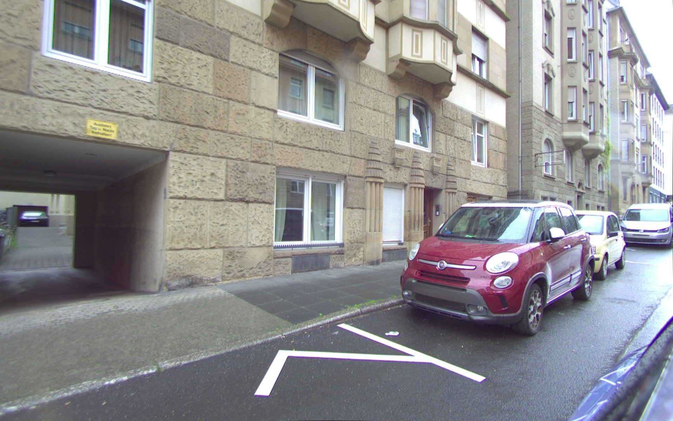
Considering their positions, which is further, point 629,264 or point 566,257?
point 629,264

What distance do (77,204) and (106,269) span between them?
3769 millimetres

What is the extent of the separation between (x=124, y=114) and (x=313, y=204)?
4.55 metres

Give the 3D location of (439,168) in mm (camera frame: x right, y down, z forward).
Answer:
(3379, -1161, 10990)

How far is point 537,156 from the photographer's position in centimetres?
1658

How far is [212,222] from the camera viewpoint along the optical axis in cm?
631

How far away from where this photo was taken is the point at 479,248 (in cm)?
442

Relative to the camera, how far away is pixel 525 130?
16.9 metres

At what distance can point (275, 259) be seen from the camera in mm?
7194

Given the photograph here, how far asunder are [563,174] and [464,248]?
18402 millimetres

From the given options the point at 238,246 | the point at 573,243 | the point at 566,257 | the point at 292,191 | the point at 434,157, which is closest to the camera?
the point at 566,257

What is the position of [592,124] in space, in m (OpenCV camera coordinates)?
(15.11, -4.59, 20.17)

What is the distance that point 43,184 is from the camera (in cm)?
1196

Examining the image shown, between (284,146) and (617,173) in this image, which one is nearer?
(284,146)

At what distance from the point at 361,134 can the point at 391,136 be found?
1205mm

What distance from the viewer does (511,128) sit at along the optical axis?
17.4 meters

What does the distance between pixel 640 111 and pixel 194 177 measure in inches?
1773

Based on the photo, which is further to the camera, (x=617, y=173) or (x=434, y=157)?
(x=617, y=173)

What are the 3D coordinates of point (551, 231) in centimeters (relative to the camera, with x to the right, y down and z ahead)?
(300, 33, 476)

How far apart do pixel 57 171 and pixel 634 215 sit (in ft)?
74.1

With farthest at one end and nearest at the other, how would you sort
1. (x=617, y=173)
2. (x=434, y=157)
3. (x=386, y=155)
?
(x=617, y=173) > (x=434, y=157) > (x=386, y=155)

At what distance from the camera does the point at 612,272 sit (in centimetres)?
838

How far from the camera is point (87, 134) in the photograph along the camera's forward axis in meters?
5.11
